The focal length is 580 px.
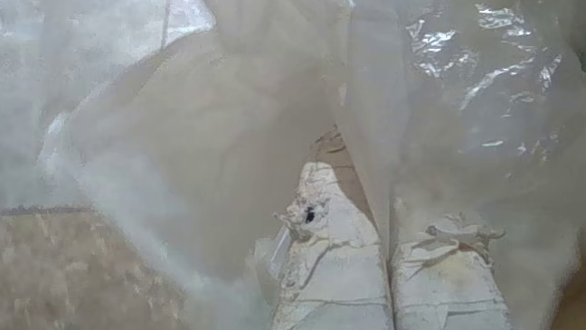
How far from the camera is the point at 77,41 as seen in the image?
37.86 inches

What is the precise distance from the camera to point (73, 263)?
78.3 cm

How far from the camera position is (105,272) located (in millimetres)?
771

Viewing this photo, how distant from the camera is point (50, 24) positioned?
985 mm

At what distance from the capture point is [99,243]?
0.791 metres

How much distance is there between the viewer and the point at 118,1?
3.253ft

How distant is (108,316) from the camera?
743 mm

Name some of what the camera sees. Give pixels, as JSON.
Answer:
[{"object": "trash bag", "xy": [465, 32]}]

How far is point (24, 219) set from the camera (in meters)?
0.822
